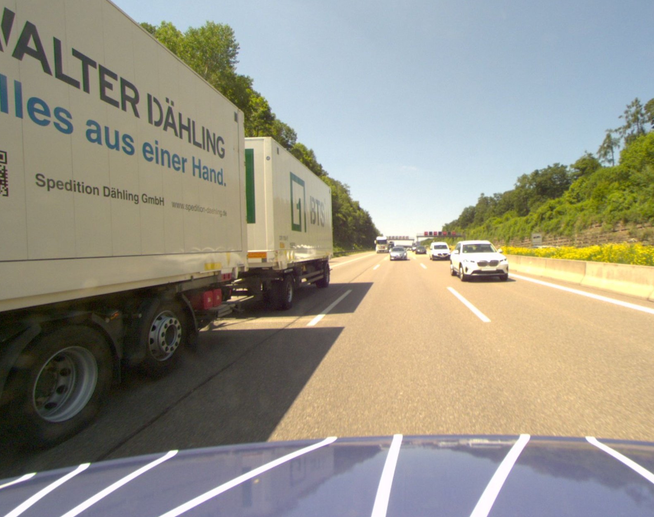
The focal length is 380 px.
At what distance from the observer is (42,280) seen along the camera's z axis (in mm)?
3404

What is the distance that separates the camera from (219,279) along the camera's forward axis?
244 inches

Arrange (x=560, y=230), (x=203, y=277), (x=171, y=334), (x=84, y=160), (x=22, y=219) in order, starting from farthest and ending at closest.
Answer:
(x=560, y=230)
(x=203, y=277)
(x=171, y=334)
(x=84, y=160)
(x=22, y=219)

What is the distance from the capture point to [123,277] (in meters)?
4.24

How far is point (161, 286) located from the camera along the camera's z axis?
4807 millimetres

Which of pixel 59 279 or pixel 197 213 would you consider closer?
pixel 59 279

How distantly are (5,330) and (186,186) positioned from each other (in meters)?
2.62

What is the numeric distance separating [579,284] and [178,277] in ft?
39.4

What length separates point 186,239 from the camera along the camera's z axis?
5339mm

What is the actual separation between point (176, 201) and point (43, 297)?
205cm

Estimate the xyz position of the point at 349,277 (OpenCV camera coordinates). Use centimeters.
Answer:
(144, 99, 2002)

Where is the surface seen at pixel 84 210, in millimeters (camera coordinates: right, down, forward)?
(-2049, -430, 3770)

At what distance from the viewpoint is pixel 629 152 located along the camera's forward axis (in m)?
47.6

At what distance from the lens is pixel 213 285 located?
6128 millimetres

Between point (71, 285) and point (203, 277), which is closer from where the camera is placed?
point (71, 285)

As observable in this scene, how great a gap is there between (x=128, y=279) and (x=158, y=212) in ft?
2.96

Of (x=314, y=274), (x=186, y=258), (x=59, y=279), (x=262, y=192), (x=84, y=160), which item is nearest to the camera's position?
(x=59, y=279)

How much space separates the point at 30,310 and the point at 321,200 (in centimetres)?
1104

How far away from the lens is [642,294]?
809 centimetres

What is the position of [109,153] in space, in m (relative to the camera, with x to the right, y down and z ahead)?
(-2.02, -1.03, 4.10)

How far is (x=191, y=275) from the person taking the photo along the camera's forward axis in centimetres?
546

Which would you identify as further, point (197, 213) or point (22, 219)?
point (197, 213)

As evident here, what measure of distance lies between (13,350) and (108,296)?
803 millimetres
